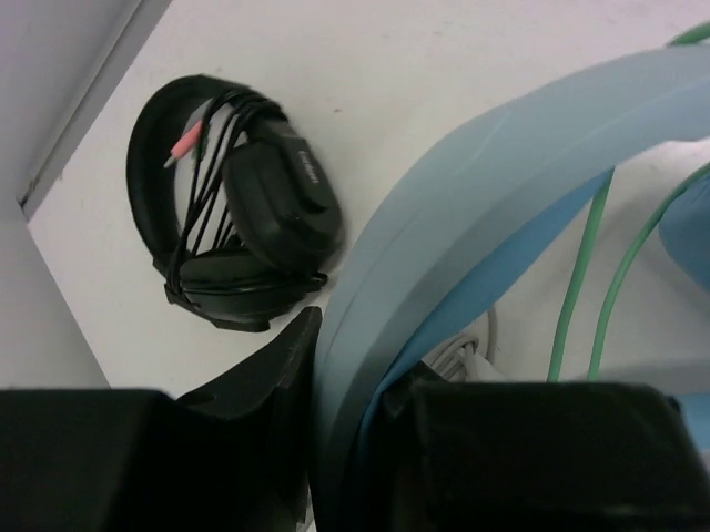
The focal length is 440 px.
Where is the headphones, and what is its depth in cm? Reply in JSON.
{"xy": [280, 229], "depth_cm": 23.7}
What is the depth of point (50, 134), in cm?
46.1
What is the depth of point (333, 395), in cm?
8.5
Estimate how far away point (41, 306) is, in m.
0.523
